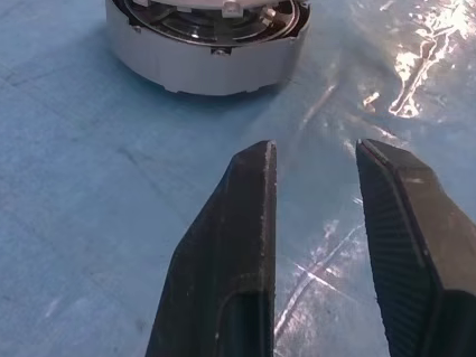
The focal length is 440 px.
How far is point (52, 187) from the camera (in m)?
0.15
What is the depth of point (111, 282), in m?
0.13
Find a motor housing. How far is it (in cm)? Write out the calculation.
Pixel: (207, 24)
Opposite edges: (106, 12), (309, 12)
Span in the image = 309 − 106 = 203 px
Actual span ≈ 8.7 cm
Depth = focal length × actual span ÷ span in the image = 440 × 8.7 ÷ 203 = 18.9 cm
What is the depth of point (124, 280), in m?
0.13
